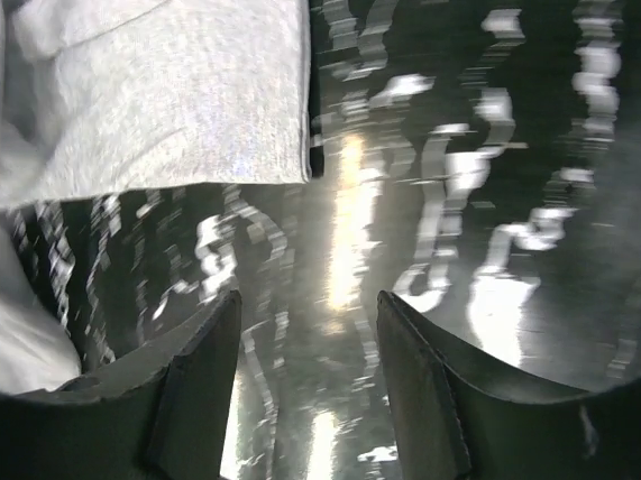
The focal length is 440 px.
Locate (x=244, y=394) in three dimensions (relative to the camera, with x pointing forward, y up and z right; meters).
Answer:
(0.300, -0.106, -0.053)

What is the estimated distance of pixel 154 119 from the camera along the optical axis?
0.272 metres

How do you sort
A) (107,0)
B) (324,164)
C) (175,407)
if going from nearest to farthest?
(175,407) < (324,164) < (107,0)

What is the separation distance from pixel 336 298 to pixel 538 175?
0.398ft

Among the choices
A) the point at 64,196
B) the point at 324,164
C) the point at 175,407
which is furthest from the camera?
the point at 64,196

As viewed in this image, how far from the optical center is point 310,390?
10.85 inches

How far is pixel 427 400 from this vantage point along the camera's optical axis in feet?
0.289

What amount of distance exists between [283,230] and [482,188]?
0.110 meters

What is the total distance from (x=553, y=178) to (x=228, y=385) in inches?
6.28

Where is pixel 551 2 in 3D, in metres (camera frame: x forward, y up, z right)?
(0.179, 0.096, 0.093)

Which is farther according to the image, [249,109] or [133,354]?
[249,109]

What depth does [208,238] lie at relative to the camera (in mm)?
281

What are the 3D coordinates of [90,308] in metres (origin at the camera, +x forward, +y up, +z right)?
(0.350, -0.056, -0.187)

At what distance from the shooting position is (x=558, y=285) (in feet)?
0.662

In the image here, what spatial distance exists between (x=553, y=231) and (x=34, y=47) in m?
0.343

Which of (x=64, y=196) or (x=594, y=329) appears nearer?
(x=594, y=329)

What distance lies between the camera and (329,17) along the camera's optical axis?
0.216 meters

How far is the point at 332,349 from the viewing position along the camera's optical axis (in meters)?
0.261

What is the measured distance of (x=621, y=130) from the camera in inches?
7.03

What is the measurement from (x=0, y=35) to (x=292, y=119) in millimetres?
220

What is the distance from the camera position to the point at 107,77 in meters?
0.283

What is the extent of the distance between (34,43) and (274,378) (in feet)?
0.922

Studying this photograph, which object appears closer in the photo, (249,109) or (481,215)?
(481,215)
